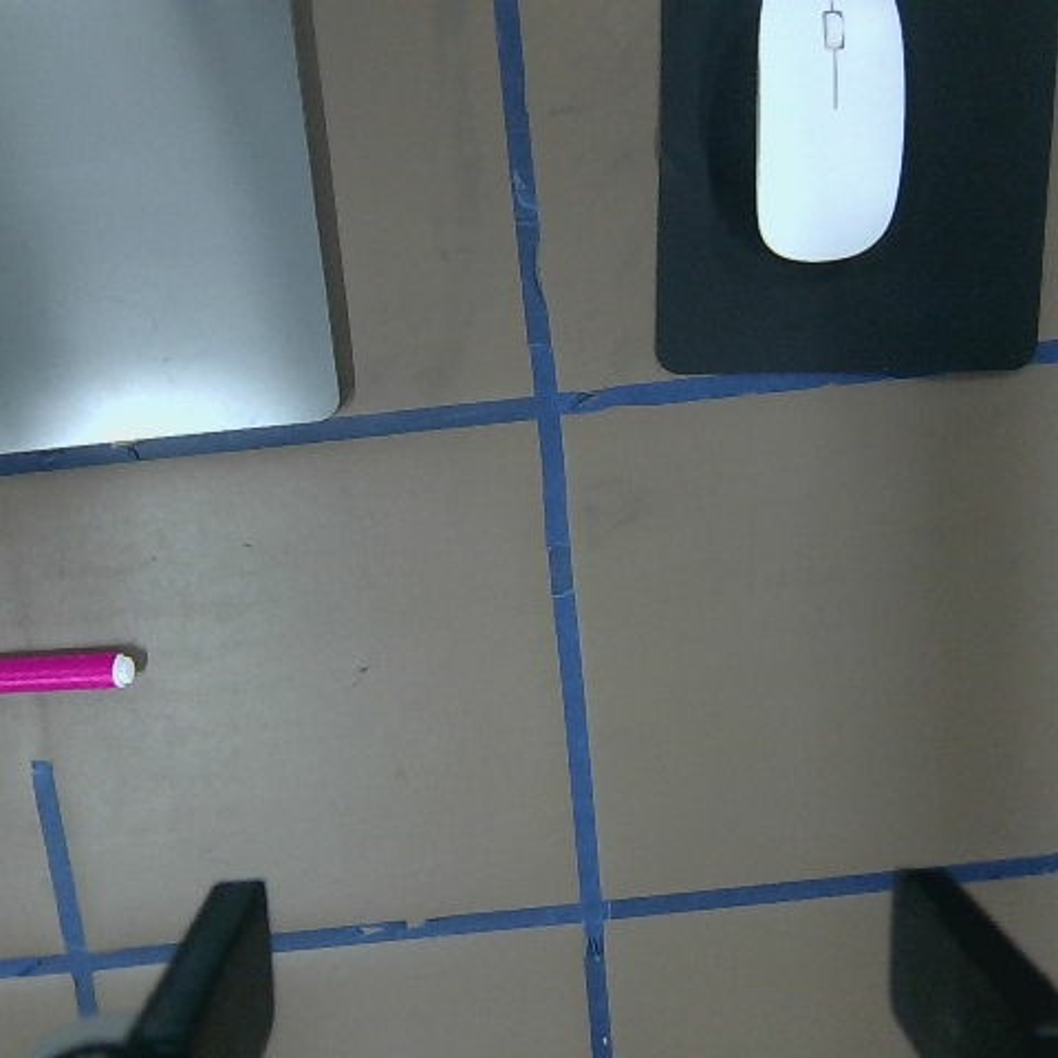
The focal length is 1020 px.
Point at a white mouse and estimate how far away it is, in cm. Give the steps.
Position in the image: (829, 54)
Endpoints: (759, 131), (902, 131)
Apparent size = 902 - 759 = 143 px
Physical size ≈ 5.8 cm
Depth = focal length * physical size / apparent size = 1020 * 5.8 / 143 = 41.4 cm
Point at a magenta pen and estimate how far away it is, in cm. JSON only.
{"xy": [45, 673], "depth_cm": 44.8}
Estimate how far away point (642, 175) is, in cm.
42.7
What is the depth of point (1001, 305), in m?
0.44
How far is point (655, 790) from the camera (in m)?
0.47
